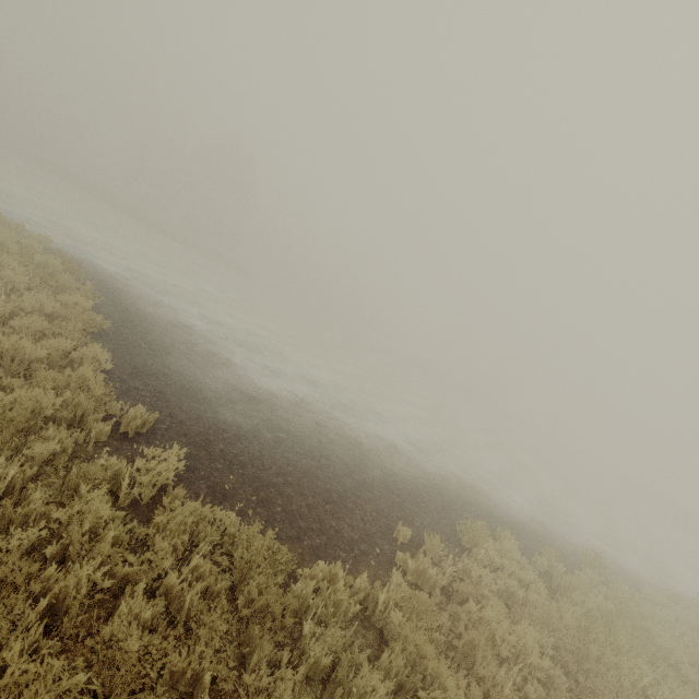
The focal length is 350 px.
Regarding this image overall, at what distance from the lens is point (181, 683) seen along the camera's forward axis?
287cm

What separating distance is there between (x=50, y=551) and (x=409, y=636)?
3708 mm

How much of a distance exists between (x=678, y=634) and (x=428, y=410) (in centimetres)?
1730

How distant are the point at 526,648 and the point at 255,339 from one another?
14.6 metres

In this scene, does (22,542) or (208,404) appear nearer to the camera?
(22,542)

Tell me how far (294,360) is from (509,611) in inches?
498

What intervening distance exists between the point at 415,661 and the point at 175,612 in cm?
283

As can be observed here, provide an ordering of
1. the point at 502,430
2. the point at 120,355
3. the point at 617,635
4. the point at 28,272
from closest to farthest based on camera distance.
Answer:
the point at 617,635 < the point at 120,355 < the point at 28,272 < the point at 502,430

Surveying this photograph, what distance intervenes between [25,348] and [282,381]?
780cm

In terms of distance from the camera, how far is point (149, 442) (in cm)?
555

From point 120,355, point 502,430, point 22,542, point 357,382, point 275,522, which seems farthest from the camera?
point 502,430

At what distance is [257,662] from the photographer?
10.5 feet

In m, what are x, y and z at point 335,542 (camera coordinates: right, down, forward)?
(-0.22, 3.13, 5.67)

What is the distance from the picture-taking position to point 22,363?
553 cm

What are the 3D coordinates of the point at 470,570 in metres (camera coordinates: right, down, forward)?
(2.27, 4.16, 6.57)

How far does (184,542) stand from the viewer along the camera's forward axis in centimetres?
396

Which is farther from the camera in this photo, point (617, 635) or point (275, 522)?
point (617, 635)

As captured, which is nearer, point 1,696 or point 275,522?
point 1,696

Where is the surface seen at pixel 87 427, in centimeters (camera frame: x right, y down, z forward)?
(-367, 110, 491)

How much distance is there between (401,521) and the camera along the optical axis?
675 cm

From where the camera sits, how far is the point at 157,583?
3.55m
